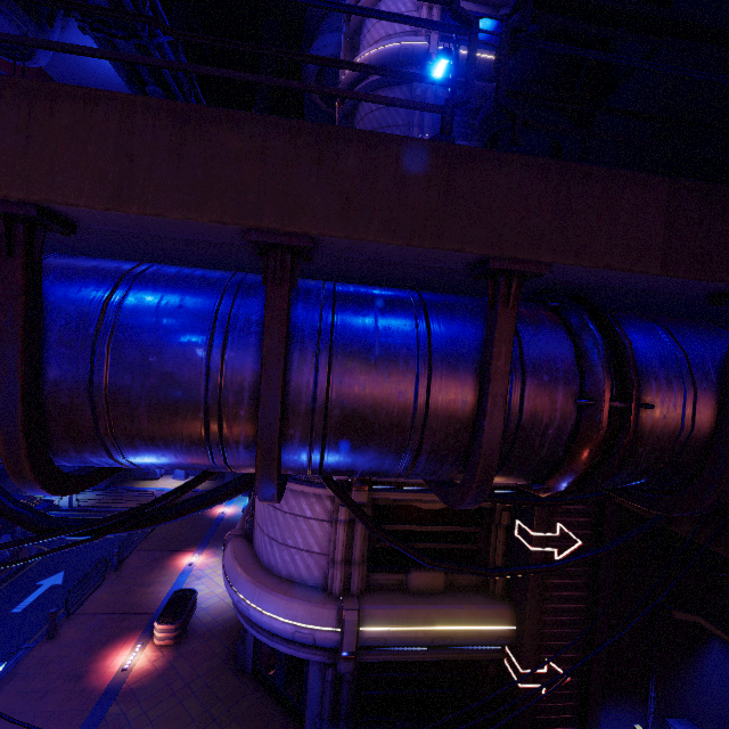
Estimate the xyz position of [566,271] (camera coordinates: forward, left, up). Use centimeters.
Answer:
(251, -139, 64)

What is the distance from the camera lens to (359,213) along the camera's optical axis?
2199 millimetres

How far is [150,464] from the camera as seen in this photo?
9.18 ft

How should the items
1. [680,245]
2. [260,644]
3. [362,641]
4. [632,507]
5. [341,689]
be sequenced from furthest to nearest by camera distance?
[260,644] > [341,689] > [362,641] > [632,507] > [680,245]

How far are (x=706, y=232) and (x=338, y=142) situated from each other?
253cm

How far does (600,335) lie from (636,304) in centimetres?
145

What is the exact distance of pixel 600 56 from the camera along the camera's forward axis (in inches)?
101

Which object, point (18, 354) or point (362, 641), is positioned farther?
point (362, 641)

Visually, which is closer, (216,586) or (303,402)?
(303,402)

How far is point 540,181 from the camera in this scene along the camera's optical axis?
7.63ft

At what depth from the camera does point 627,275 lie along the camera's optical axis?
248cm

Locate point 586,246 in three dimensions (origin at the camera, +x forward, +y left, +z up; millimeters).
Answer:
(2375, -1444, 768)

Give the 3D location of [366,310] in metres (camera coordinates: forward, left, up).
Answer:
(2.75, -0.01, 0.41)

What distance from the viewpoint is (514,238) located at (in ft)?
7.60

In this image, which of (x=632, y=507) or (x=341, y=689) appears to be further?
(x=341, y=689)

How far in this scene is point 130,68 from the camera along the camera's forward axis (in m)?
16.9

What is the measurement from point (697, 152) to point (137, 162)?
379 centimetres

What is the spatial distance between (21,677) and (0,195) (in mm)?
18129

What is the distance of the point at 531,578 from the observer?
10047 mm

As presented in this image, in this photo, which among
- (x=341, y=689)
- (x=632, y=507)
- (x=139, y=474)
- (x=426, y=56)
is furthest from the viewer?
(x=139, y=474)

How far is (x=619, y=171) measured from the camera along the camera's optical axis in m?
2.39

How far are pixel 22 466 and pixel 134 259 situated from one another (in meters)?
2.06

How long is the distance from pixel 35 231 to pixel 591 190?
3.44 m
